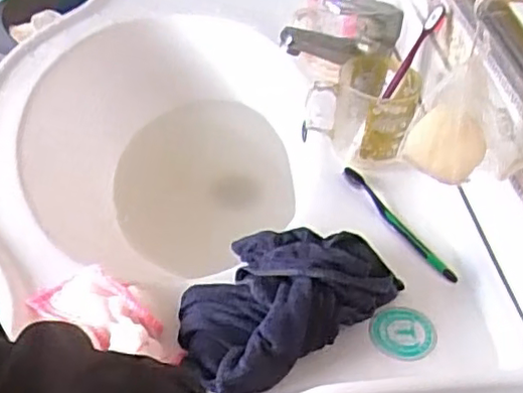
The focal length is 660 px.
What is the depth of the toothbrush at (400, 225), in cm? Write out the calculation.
Edges: (344, 167), (455, 283)
Real size across the line of sight ≈ 15.9 cm
Apparent size = √((455 - 344)² + (283 - 167)²) = 161 px
Depth = focal length · real size / apparent size = 660 · 15.9 / 161 = 65.2 cm
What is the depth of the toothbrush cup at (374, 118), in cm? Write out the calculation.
Edges: (373, 53), (373, 165)
Real size across the line of sight ≈ 12.1 cm
Apparent size = 165 - 53 = 112 px
Depth = focal length · real size / apparent size = 660 · 12.1 / 112 = 71.3 cm
